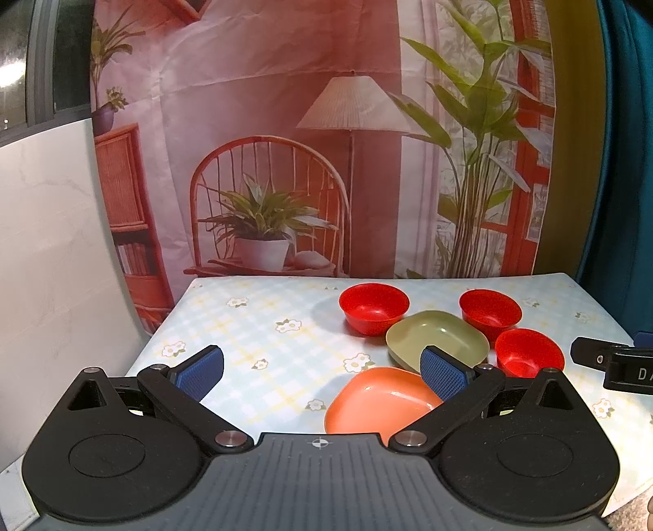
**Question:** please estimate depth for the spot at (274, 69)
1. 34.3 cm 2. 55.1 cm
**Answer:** 2

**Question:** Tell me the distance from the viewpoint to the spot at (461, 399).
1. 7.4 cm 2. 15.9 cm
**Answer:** 1

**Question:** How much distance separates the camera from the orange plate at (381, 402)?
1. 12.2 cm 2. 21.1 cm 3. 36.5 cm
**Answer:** 3

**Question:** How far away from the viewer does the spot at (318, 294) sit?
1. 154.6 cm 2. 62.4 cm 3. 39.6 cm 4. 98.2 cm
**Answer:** 2

